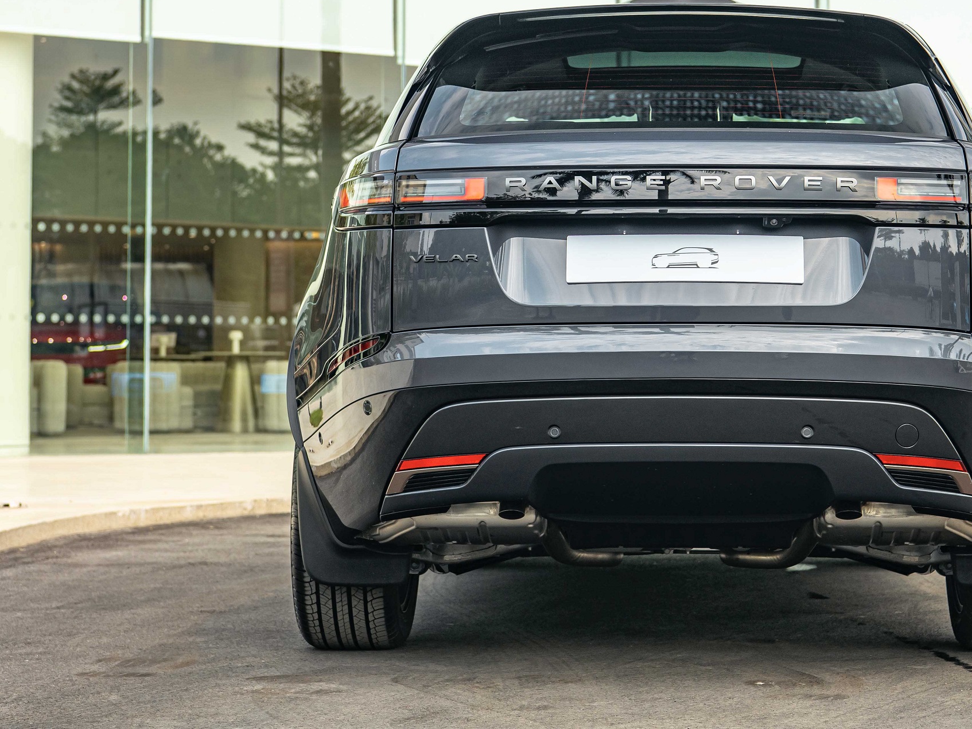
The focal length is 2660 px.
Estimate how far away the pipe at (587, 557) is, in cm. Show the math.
Opposite edges: (545, 532), (619, 564)
True span ≈ 18.9 cm
Span in pixels = √((619 - 545)² + (564 - 532)²) = 81 px
Depth = focal length · true span / span in pixels = 2660 · 18.9 / 81 = 620.7 cm
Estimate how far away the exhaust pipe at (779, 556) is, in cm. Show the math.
Opposite edges: (722, 562), (815, 529)
True span ≈ 22.9 cm
Span in pixels = √((815 - 722)² + (562 - 529)²) = 99 px
Depth = focal length · true span / span in pixels = 2660 · 22.9 / 99 = 615.3 cm
